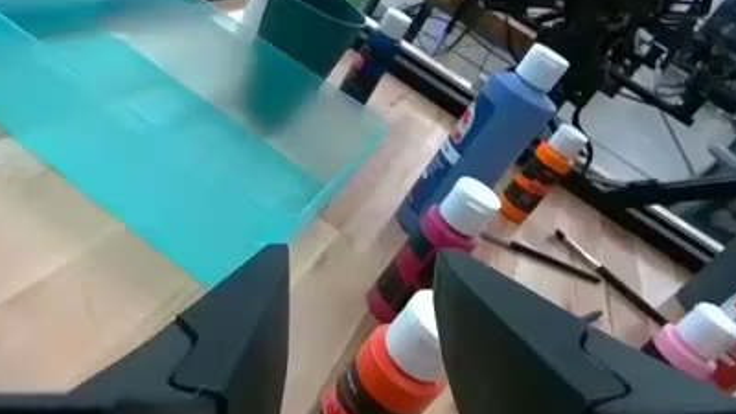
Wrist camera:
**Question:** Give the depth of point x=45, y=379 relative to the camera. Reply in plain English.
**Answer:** From the lens, point x=45, y=379 is about 9.2 inches away.

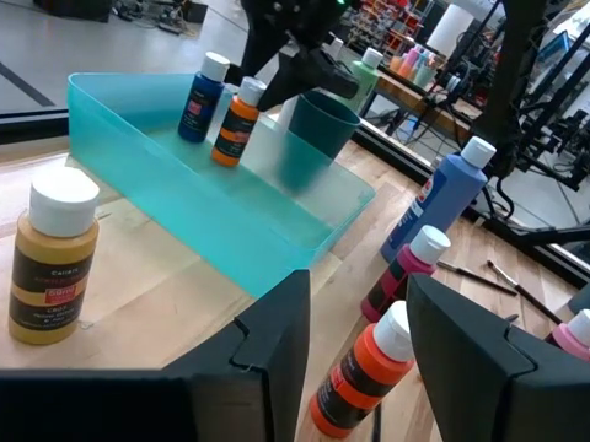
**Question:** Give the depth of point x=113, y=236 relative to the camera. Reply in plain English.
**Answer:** From the lens, point x=113, y=236 is about 12.7 inches away.

